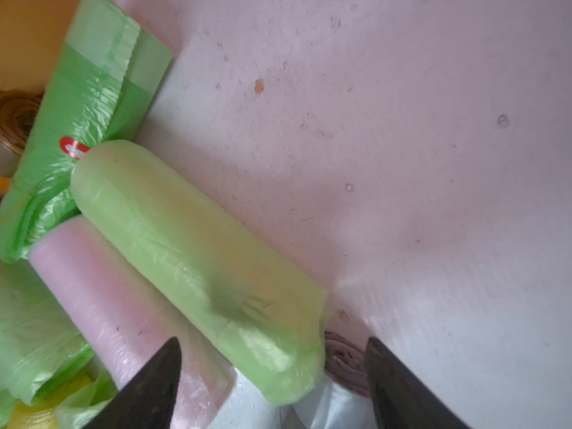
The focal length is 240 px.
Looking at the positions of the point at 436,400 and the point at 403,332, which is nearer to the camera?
the point at 436,400

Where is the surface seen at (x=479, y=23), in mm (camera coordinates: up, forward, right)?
(88, 125, 95)

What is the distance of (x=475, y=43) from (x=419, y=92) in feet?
0.103

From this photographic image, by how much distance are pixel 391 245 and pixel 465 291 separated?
44 millimetres

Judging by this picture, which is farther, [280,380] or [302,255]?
[302,255]

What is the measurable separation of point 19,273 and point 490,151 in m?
0.295

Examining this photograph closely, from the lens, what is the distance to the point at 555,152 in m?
0.125

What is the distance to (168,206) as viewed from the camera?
0.389 ft

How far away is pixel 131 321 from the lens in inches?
4.85

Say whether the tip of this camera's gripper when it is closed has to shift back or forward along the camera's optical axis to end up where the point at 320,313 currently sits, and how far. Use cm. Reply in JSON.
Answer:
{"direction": "forward", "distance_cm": 2.0}

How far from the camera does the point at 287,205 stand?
0.481ft

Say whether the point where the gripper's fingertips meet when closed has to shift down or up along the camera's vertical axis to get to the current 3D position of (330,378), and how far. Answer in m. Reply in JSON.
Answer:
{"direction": "down", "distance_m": 0.020}

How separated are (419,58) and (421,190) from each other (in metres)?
0.065

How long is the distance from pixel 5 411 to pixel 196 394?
0.519ft

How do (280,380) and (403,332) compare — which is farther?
(403,332)

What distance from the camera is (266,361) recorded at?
0.110 meters

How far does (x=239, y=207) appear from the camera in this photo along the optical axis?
151 mm

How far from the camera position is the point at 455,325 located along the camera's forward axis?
0.453 ft

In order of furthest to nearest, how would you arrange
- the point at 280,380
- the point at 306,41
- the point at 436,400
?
the point at 306,41 > the point at 280,380 > the point at 436,400

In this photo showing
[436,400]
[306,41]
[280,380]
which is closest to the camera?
[436,400]

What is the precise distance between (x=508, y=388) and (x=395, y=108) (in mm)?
152

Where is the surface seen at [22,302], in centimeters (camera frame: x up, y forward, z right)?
(-5.3, 14.4, -17.0)

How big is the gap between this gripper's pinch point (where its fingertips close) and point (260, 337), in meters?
0.015

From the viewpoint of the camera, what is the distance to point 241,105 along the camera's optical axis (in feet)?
0.478

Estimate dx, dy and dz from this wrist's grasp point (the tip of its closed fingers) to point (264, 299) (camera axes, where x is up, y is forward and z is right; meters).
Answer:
(0.014, 0.015, -0.005)

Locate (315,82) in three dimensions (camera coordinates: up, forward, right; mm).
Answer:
(70, 139, 16)

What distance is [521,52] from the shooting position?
0.124 meters
